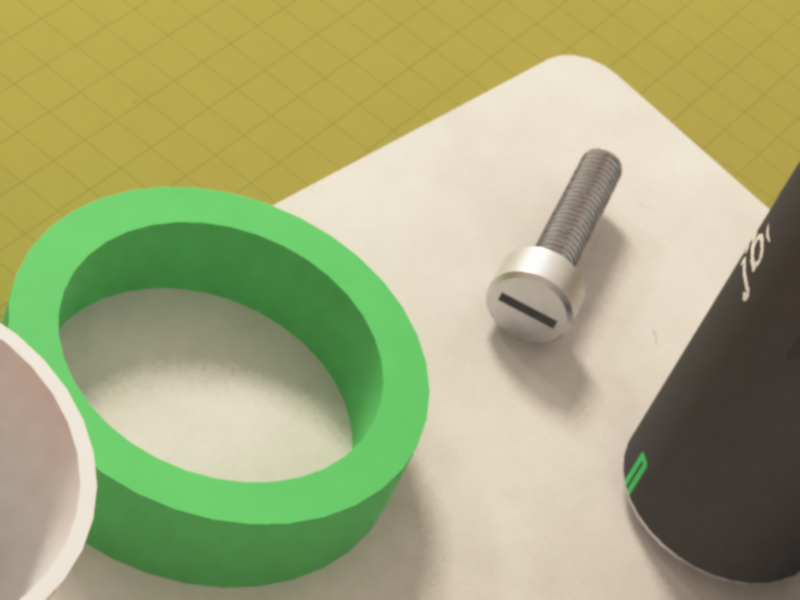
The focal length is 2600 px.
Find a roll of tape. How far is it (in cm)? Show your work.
Position in the image: (283, 288)
Opposite edges: (155, 188), (303, 575)
Size in the image = sqrt((303 - 155)**2 + (575 - 188)**2) = 414 px
Actual size ~ 10.1 cm
Depth = focal length * actual size / size in the image = 2600 * 10.1 / 414 = 63.4 cm
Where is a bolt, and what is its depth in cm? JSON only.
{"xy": [547, 271], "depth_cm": 64.0}
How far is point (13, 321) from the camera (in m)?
0.573
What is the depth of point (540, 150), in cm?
70.4
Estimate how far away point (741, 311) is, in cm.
57.7
